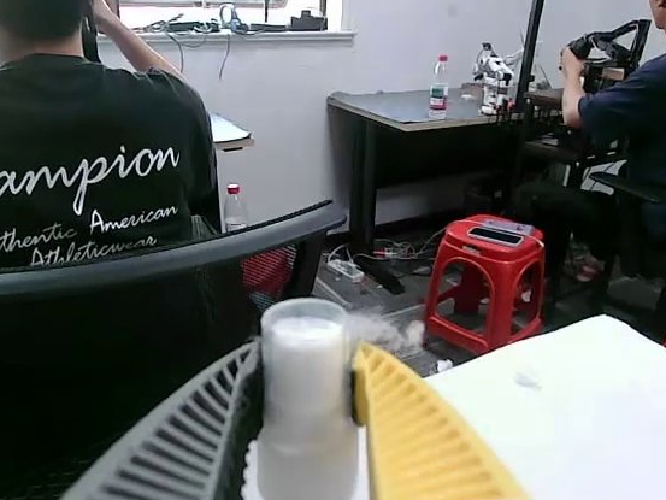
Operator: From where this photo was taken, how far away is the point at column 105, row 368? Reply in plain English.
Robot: I'd estimate 0.51 meters.
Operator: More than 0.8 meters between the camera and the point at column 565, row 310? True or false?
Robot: true
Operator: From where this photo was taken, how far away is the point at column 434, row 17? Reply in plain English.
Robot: 2.06 meters, roughly.
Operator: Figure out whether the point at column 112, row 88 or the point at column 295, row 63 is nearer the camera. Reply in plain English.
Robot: The point at column 112, row 88, it seems.
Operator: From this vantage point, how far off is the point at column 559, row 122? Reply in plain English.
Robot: It's 1.75 meters away.
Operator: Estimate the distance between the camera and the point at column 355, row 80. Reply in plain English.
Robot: The point at column 355, row 80 sits about 2.01 meters away.
